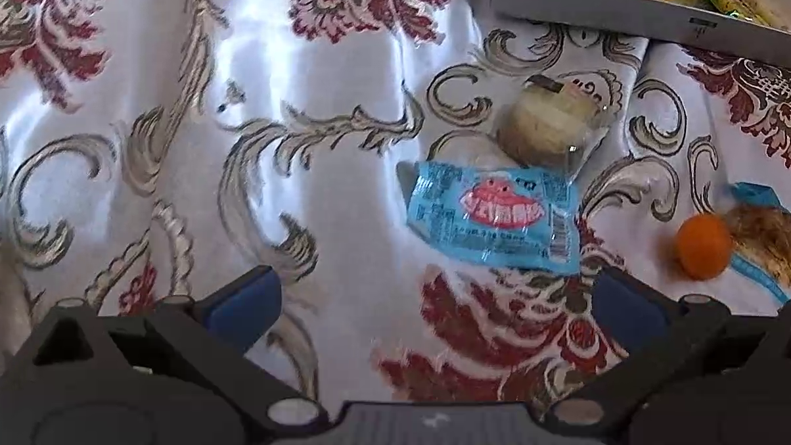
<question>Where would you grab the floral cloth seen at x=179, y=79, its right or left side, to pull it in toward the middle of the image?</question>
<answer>right</answer>
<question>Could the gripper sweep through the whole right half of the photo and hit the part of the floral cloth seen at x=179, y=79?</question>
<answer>no</answer>
